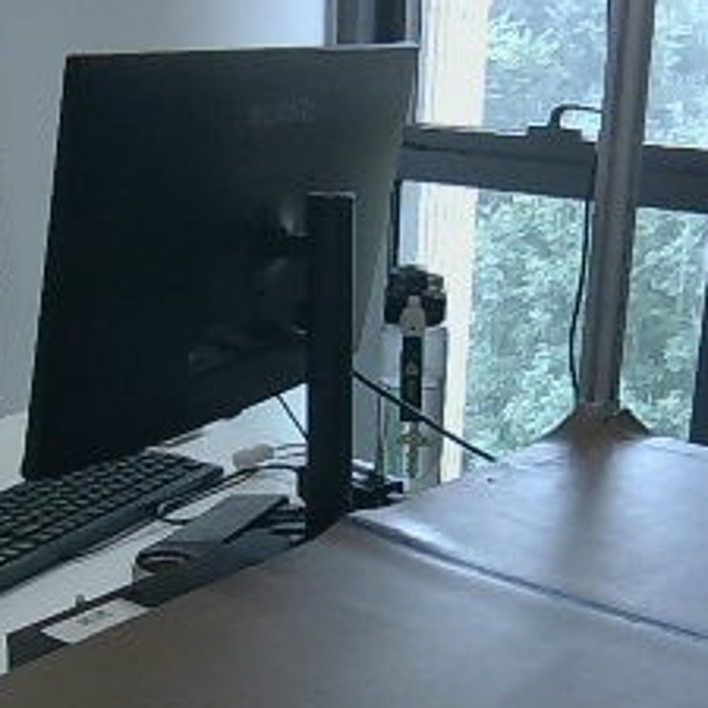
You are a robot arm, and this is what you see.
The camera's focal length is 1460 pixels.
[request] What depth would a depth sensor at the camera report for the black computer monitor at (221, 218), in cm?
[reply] About 118.7 cm.
